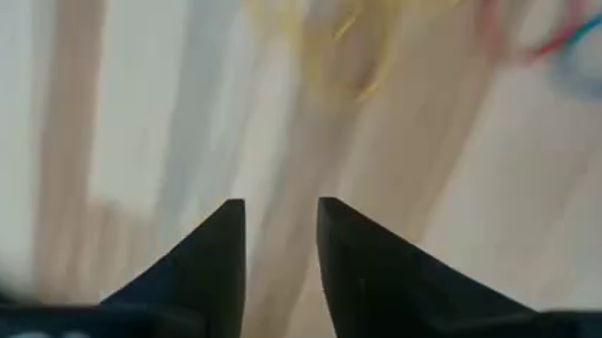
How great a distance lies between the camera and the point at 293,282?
25.0cm

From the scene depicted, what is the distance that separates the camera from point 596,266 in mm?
211

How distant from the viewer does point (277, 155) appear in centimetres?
22.4

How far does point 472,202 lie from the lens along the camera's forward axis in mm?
212

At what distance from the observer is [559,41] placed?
0.181 metres

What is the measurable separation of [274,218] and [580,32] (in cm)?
14.8

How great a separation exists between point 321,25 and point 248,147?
0.067 m

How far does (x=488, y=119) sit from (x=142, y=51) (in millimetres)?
156

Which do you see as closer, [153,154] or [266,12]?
[266,12]

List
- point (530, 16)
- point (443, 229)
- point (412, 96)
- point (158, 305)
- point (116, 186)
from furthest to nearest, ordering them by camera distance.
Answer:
1. point (116, 186)
2. point (443, 229)
3. point (412, 96)
4. point (530, 16)
5. point (158, 305)

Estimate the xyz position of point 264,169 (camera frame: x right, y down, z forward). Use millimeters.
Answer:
(-18, 0, 228)

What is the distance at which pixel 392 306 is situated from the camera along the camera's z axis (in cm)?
7.2

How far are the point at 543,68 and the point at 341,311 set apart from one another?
0.139 m

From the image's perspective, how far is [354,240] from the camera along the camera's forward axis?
0.281 ft

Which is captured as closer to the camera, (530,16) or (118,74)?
(530,16)

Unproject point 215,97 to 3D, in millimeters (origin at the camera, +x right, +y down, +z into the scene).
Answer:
(-41, -34, 219)

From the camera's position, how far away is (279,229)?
24.0 cm

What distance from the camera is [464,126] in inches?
7.87

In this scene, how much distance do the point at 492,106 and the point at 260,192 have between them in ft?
0.358

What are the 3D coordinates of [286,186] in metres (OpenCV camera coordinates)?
(-0.008, 0.008, 0.229)

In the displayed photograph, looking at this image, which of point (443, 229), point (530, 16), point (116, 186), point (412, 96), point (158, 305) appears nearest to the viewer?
point (158, 305)

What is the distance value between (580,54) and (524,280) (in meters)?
0.099

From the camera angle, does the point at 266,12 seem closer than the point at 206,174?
Yes
